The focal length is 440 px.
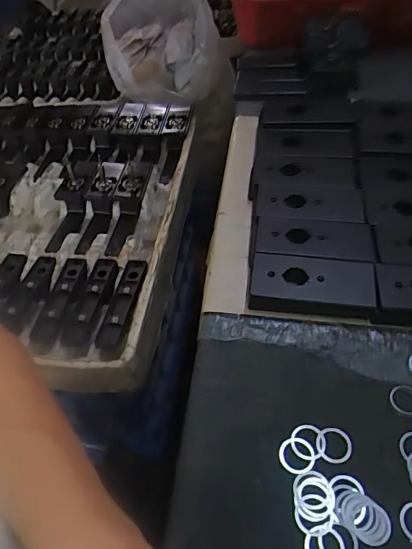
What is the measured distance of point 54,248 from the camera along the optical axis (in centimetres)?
67.9

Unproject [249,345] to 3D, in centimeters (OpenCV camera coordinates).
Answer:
(3.7, 6.1, 37.9)

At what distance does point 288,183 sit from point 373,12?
340mm

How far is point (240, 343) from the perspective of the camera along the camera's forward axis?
38.0 cm

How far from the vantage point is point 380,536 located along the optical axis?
287mm

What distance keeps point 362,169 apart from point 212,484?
0.349m

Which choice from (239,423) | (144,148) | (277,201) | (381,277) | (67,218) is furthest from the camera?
(144,148)

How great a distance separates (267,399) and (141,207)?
0.463 metres

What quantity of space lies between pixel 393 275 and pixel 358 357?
3.11 inches

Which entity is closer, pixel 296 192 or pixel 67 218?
pixel 296 192

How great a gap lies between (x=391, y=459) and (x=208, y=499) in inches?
5.29

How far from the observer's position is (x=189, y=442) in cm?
32.8

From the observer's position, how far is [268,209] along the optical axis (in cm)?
44.5

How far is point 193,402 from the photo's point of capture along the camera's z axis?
13.69 inches

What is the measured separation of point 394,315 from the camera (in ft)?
1.236

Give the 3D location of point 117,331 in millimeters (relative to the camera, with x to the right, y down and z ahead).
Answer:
(-111, 71, 554)

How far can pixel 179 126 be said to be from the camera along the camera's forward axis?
32.08 inches

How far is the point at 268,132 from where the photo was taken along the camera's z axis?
1.729 feet

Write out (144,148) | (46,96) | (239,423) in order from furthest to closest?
(46,96) → (144,148) → (239,423)

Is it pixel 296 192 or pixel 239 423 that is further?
pixel 296 192

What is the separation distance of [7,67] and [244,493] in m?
1.402

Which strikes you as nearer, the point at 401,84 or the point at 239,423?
the point at 239,423

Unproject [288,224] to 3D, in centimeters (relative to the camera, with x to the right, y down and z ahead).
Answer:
(8.0, -4.8, 42.6)
